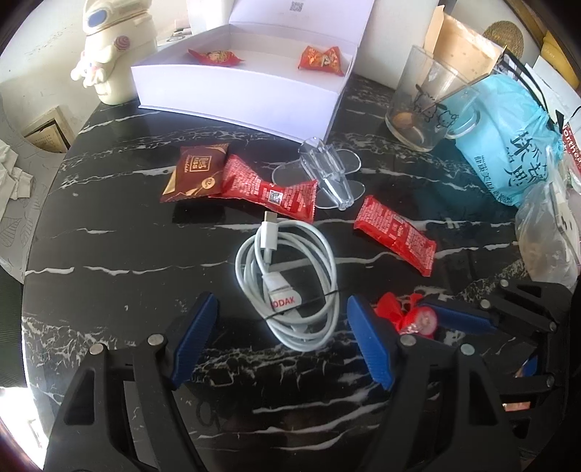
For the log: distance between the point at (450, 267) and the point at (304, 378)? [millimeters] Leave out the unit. 151
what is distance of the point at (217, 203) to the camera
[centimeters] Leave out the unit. 15.0
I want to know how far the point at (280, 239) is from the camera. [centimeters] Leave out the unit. 13.7
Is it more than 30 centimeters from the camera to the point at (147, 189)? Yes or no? no
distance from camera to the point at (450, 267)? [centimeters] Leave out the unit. 15.2
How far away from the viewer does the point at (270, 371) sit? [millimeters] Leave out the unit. 107
